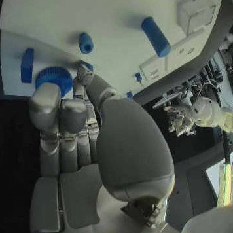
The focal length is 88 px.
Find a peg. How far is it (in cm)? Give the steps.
Position in the image: (85, 42)
Edge pixels: (83, 32), (88, 54)
Size in the image = sqrt((88 - 83)^2 + (54 - 32)^2) = 23 px
Real size: about 1.8 cm
Distance = focal length * real size / size in the image = 88 * 1.8 / 23 = 6.9 cm
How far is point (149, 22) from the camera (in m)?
0.07
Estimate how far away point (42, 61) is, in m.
0.09
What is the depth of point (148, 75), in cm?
20.3
